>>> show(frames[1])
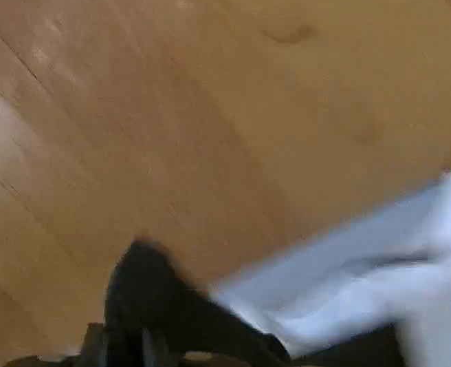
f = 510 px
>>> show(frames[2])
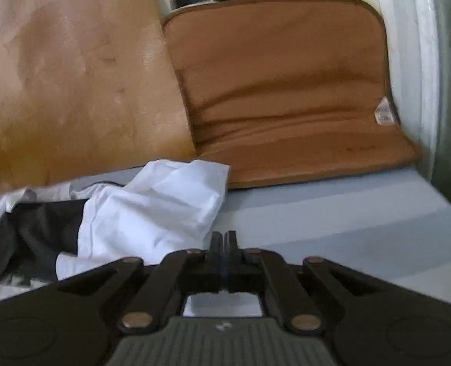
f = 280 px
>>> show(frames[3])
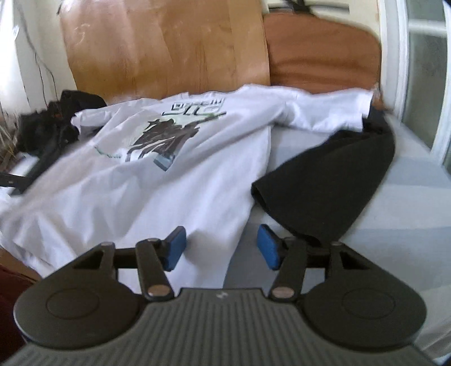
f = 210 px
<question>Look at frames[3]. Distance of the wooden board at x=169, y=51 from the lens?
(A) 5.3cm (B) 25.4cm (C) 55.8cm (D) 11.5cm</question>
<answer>C</answer>
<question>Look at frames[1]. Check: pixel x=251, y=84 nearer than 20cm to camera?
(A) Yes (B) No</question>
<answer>B</answer>
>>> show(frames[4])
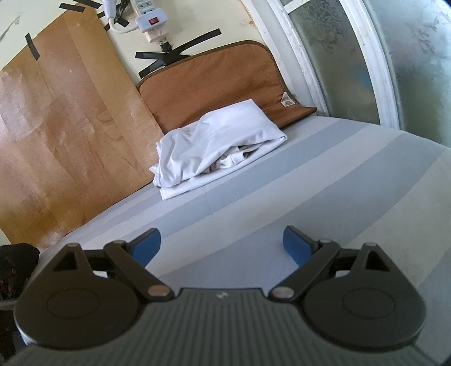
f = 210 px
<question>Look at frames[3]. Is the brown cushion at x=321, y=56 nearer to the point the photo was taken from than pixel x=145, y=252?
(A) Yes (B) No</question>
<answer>B</answer>
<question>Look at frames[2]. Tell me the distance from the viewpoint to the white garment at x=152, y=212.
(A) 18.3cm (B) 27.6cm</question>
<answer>B</answer>
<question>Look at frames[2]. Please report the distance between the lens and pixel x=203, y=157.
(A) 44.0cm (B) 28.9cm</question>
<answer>A</answer>
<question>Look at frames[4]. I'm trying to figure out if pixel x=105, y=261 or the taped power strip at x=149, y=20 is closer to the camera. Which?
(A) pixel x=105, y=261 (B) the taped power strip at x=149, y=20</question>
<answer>A</answer>
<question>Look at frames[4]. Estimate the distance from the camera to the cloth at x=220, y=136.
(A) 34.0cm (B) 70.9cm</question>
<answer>A</answer>
